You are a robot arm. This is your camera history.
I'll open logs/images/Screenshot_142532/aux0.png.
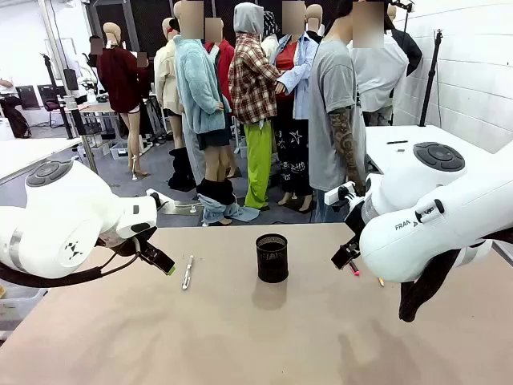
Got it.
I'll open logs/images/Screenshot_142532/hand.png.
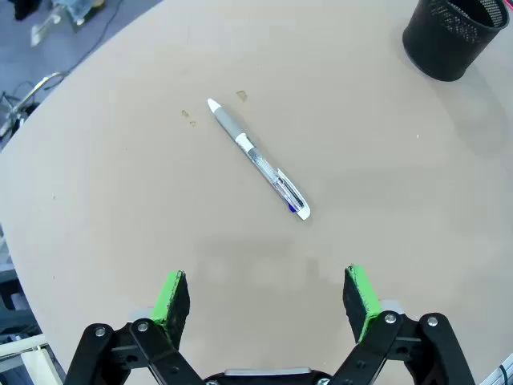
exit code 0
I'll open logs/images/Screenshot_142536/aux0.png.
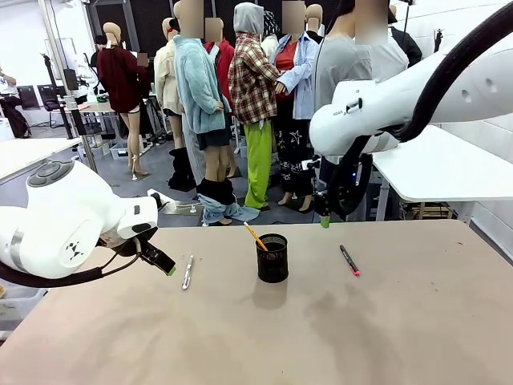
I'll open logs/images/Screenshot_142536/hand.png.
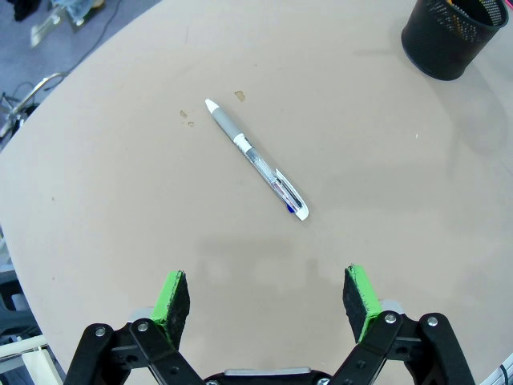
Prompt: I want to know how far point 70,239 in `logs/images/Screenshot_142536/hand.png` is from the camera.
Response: Looking through the camera, point 70,239 in `logs/images/Screenshot_142536/hand.png` is about 27.5 cm away.

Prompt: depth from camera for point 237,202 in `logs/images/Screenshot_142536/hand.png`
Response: Point 237,202 in `logs/images/Screenshot_142536/hand.png` has a depth from the camera of 25.2 cm.

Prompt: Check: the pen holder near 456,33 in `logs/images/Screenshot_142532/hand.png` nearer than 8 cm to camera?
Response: No.

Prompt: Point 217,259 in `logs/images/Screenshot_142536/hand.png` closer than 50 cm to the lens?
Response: Yes.

